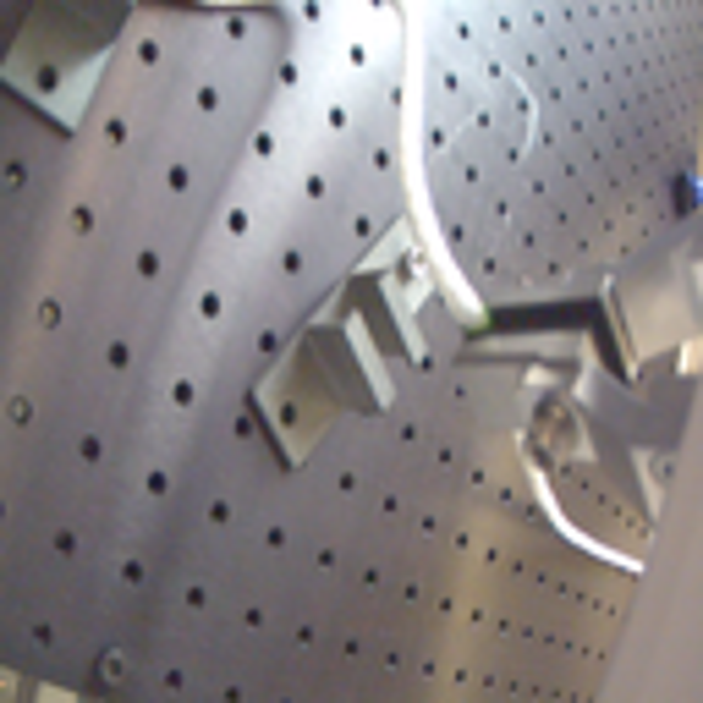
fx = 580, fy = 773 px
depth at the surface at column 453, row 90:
262 mm.
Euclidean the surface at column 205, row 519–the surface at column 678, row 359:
354 mm.
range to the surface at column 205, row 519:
194 mm.
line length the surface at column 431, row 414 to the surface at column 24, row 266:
171 mm.
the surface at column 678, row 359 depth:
388 mm.
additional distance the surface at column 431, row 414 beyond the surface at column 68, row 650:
89 mm.
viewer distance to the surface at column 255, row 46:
198 mm.
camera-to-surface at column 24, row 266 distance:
156 mm.
